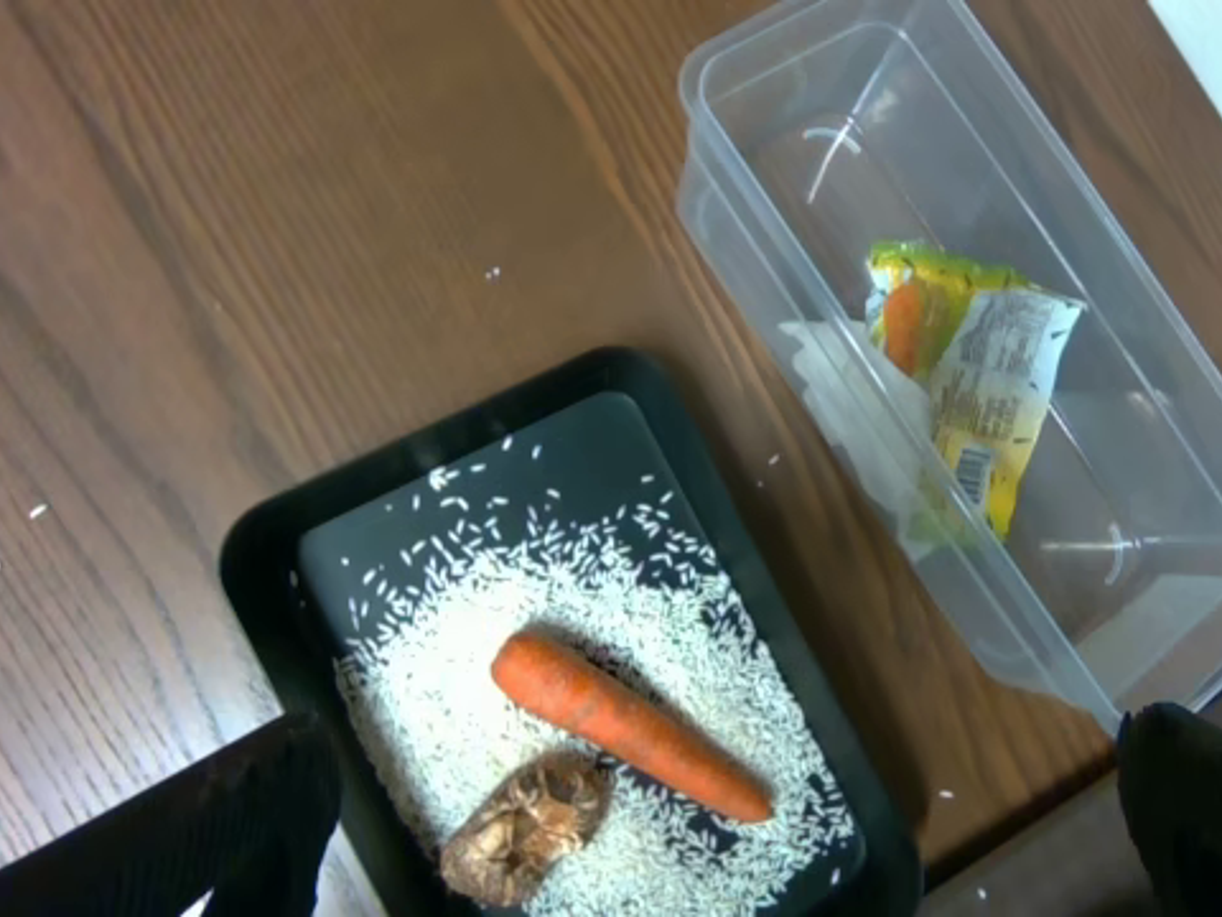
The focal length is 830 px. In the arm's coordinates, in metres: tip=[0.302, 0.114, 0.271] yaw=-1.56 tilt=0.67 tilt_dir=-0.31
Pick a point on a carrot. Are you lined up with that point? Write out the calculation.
Carrot: pixel (548, 676)
Going straight down, the gripper lands at: (571, 640)
Offset right in the image ≈ -0.010 m
Offset up in the image ≈ -0.013 m
Image right, in the arm's axes = (cos(yaw), sin(yaw)) = (cos(-1.56), sin(-1.56)) = (0.011, -1.000)
Image up, in the arm's axes = (-sin(yaw), cos(yaw)) = (1.000, 0.011)
Move = offset right * image right + offset up * image up = -0.010 * (0.011, -1.000) + (-0.013) * (1.000, 0.011) = (-0.013, 0.010) m
Goal = tip + move = (0.302, 0.114) + (-0.013, 0.010) = (0.289, 0.124) m
Length of the move = sqrt((-0.013)^2 + 0.010^2) = 0.016 m
Lined up (within 0.02 m)? 0.016 < 0.02, so yes
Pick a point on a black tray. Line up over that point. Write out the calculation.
Black tray: pixel (276, 607)
Going straight down, the gripper lands at: (571, 640)
Offset right in the image ≈ -0.118 m
Offset up in the image ≈ 0.013 m
Image right, in the arm's axes = (cos(yaw), sin(yaw)) = (cos(-1.56), sin(-1.56)) = (0.011, -1.000)
Image up, in the arm's axes = (-sin(yaw), cos(yaw)) = (1.000, 0.011)
Move = offset right * image right + offset up * image up = -0.118 * (0.011, -1.000) + 0.013 * (1.000, 0.011) = (0.012, 0.118) m
Goal = tip + move = (0.302, 0.114) + (0.012, 0.118) = (0.314, 0.232) m
Length of the move = sqrt(0.012^2 + 0.118^2) = 0.119 m
Lined up before moving (within 0.02 m)? 0.119 >= 0.02, so no
